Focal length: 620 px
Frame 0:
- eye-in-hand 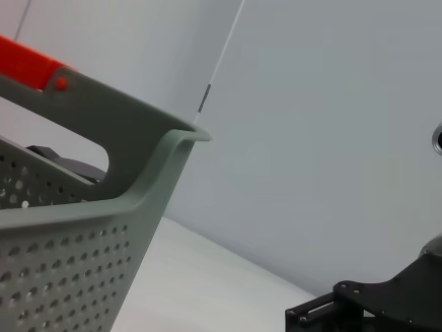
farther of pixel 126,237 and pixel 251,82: pixel 251,82
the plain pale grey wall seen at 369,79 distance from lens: 83 centimeters
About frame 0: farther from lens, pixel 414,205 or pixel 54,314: pixel 414,205
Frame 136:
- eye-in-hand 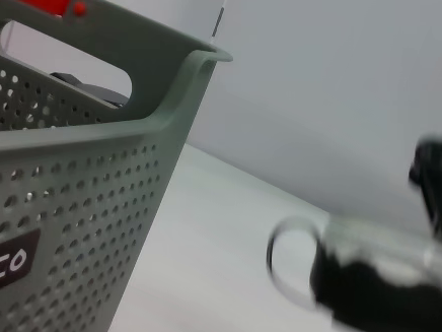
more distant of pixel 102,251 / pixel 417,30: pixel 417,30
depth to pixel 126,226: 32 centimeters
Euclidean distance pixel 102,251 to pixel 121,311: 14 centimeters
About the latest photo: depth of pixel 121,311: 43 centimeters
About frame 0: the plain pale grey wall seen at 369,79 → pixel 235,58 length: 19 centimeters
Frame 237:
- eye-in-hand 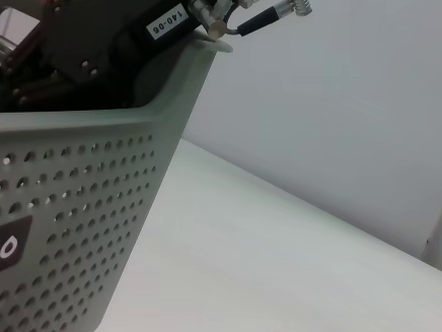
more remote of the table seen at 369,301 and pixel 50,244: the table seen at 369,301
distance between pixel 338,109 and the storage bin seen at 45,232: 64 centimeters
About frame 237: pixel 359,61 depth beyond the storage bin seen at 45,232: 57 centimeters
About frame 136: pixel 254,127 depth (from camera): 89 centimeters
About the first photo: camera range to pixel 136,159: 38 centimeters
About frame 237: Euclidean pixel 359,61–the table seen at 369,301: 36 centimeters
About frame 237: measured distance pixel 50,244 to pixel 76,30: 11 centimeters
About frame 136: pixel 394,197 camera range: 85 centimeters
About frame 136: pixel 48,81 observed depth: 42 centimeters
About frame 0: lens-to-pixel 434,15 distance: 80 centimeters
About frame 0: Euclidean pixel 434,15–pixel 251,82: 26 centimeters
